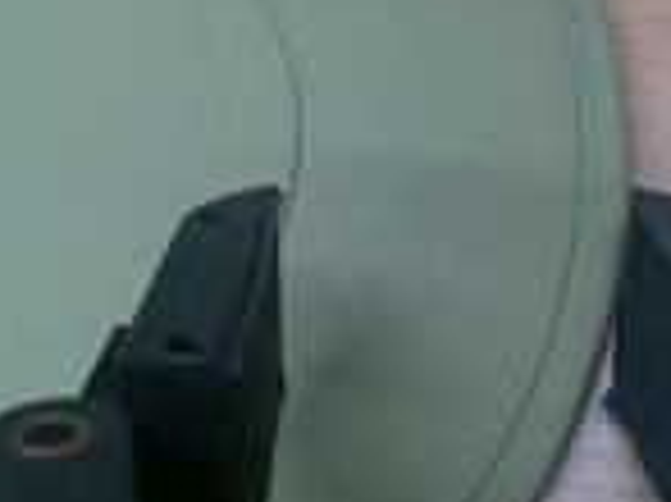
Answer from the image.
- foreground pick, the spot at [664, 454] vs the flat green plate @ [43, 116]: spot at [664, 454]
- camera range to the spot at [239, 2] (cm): 13.5
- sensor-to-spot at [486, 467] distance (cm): 10.8
